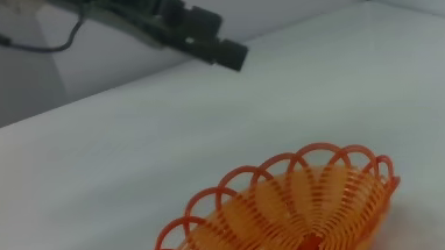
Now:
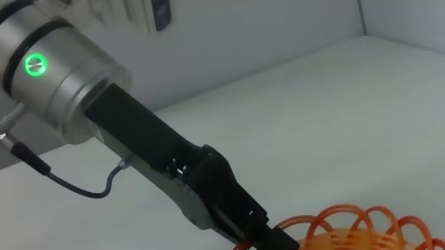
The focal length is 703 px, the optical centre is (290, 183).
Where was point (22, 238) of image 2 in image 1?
[30, 188]
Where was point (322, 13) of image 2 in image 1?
out of view
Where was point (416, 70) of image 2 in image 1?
[417, 32]
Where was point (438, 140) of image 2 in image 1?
[439, 96]
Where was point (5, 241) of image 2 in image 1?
[13, 190]
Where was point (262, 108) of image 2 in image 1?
[265, 68]
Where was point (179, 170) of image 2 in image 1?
moved
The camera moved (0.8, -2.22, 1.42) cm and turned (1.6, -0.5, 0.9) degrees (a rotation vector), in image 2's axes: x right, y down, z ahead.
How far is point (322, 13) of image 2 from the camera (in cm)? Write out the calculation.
Same point in image 1: out of view, so can't triangulate
Estimated depth ~ 89.4 cm
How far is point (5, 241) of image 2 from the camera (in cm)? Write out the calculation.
Same point in image 1: (13, 190)
Lens distortion: small
Corrected for the turn = (13, 190) rotated by (-1.6, 0.5, -0.9) degrees = (20, 214)
Disparity in y = 214 - 241 = -27 px
Pixels from centre = 214 - 183 = 31 px
Depth = (focal length * move down - pixels from centre * move ahead) / disparity = (703 * (-2.22) - 31 * 1.42) / (-27) = (-1560.66 - 44.02) / (-27) = -1604.68 / (-27) = 59.4 cm
